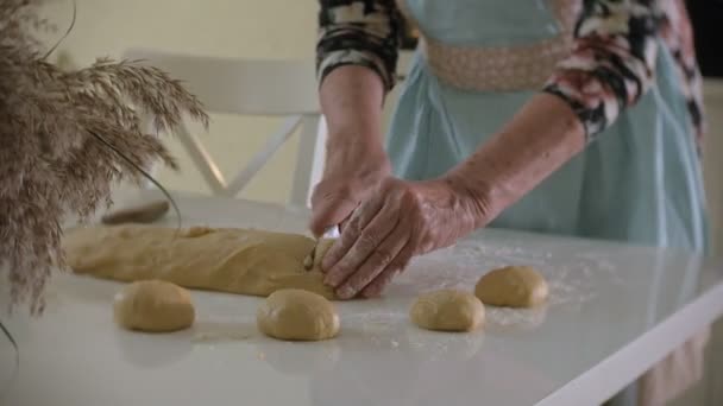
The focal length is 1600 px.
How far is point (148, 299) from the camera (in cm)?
165.7
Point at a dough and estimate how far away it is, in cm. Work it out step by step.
Location: (196, 258)
Opposite edges: (63, 248), (318, 267)
Span in pixels = √((318 − 63)² + (267 − 248)²) = 256 px
True span ≈ 30.0 cm
Depth = focal length × true span / span in pixels = 1600 × 30.0 / 256 = 187.5 cm
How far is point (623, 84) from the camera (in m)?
2.056
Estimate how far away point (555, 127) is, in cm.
200.6
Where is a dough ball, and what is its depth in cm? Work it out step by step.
Location: (297, 316)
Opposite edges: (257, 312), (338, 319)
Span in pixels = √((338 − 257)² + (319 − 312)²) = 81 px
True span ≈ 8.4 cm
Depth = focal length × true span / span in pixels = 1600 × 8.4 / 81 = 165.9 cm
